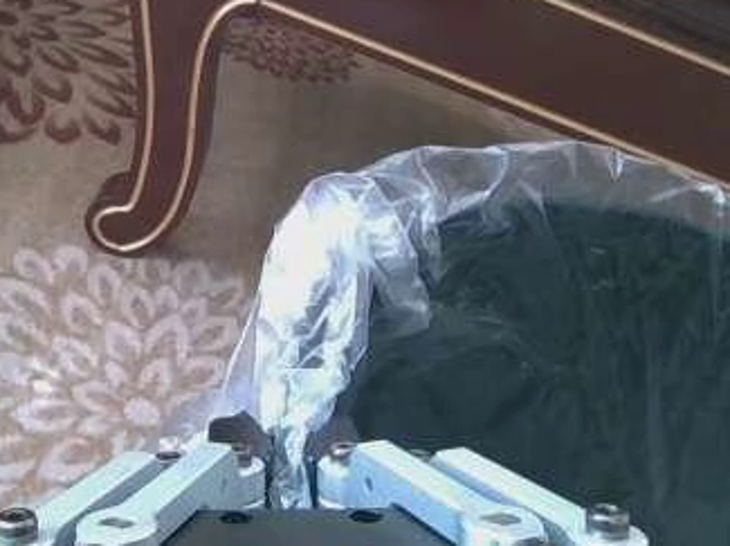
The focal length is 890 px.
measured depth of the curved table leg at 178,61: 74 cm
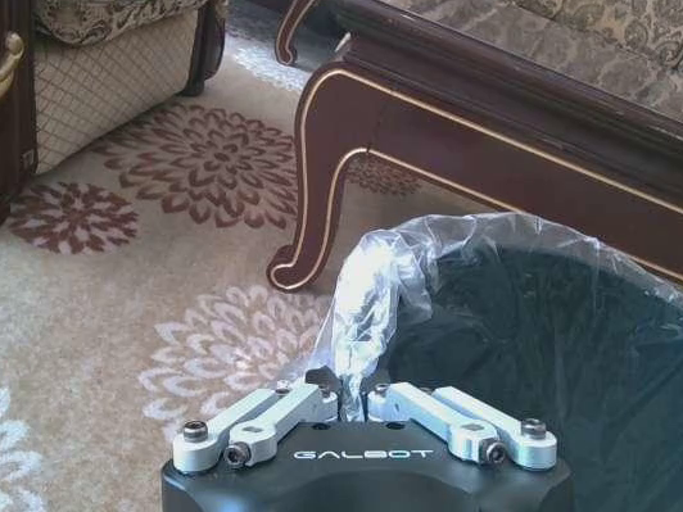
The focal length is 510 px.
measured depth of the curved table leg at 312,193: 79 cm
